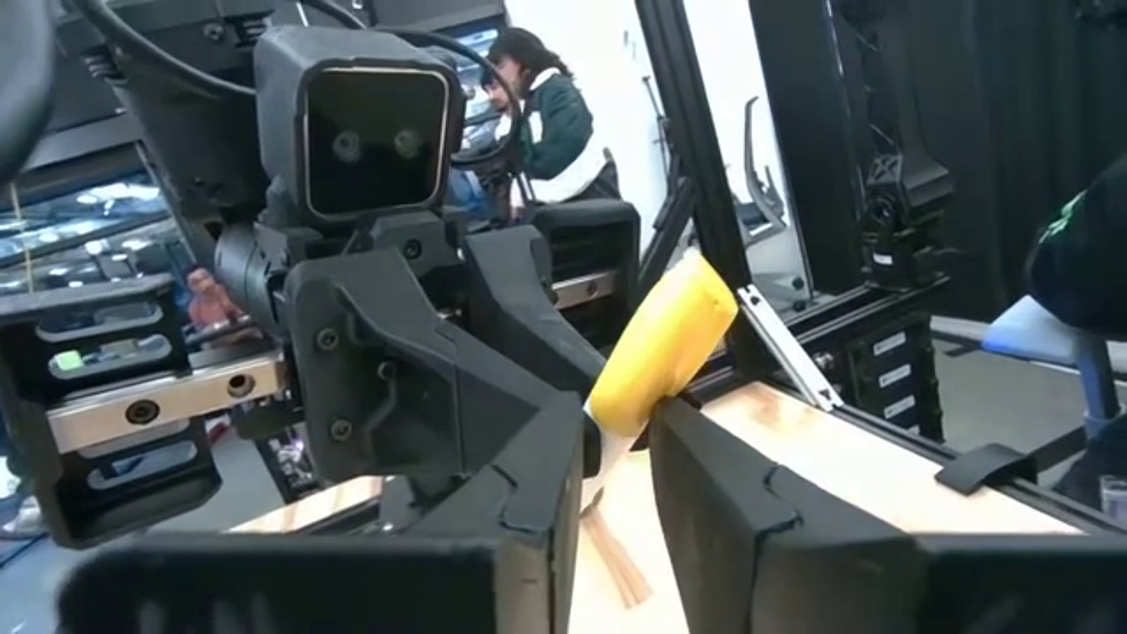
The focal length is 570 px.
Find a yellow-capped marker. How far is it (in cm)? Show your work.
Position in the image: (678, 324)
Opposite edges: (611, 354), (664, 397)
Apparent size = √((664 − 611)² + (397 − 354)²) = 68 px
True size ≈ 1.2 cm
Distance = focal length × true size / apparent size = 570 × 1.2 / 68 = 10.1 cm
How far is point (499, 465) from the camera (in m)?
0.074
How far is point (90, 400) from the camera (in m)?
0.127
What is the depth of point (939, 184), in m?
0.634
